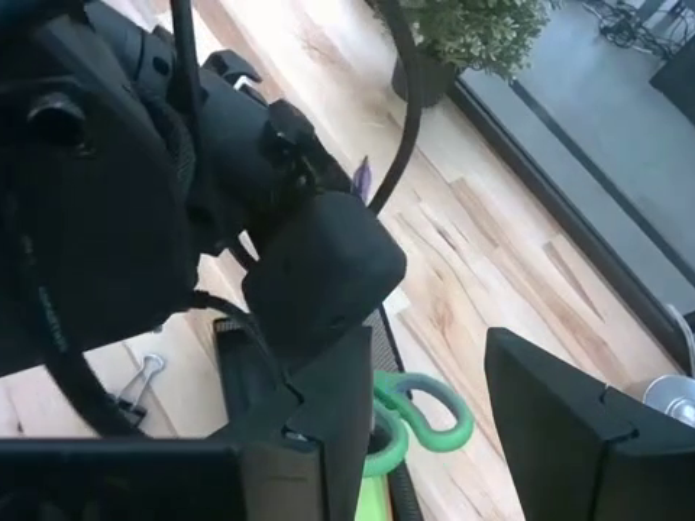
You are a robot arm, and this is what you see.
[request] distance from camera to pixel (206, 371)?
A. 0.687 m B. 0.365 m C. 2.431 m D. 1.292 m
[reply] B
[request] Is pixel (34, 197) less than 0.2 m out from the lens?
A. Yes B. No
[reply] A
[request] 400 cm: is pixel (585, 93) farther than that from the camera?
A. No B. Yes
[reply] A
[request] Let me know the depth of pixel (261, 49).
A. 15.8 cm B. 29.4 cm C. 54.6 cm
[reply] C
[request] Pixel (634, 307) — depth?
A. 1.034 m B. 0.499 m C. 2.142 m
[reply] B
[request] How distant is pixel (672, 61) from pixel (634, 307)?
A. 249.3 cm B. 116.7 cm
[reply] A
